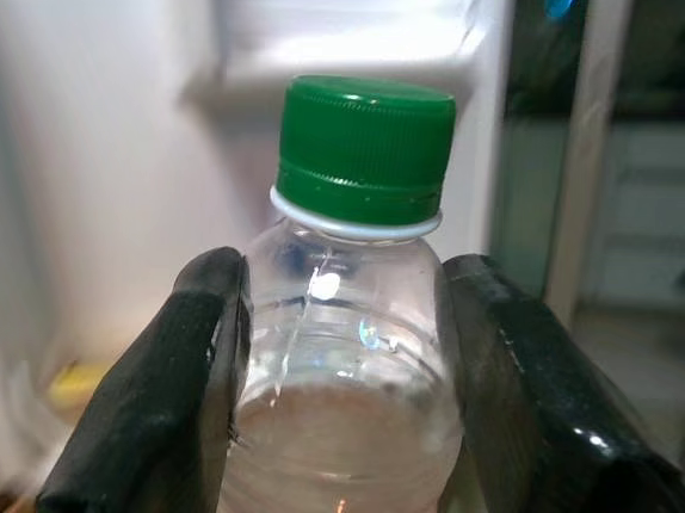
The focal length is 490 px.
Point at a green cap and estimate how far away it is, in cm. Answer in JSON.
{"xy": [365, 150], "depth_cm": 7.2}
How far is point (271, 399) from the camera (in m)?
0.09
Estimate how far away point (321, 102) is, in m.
0.07
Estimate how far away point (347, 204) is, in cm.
7.7
